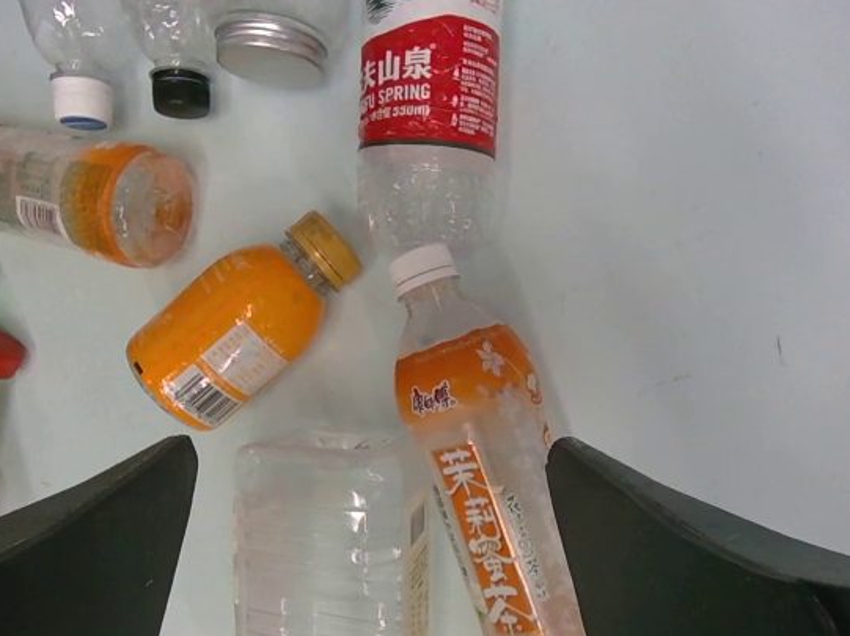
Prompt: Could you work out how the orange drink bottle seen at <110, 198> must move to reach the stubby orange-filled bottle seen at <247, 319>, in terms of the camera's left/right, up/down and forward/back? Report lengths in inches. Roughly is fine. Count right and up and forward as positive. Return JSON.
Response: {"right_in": 3, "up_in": -2, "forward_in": -1}

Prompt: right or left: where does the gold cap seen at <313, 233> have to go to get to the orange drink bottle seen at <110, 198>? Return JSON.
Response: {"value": "left"}

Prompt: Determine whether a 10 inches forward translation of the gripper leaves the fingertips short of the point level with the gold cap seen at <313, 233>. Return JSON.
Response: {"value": false}

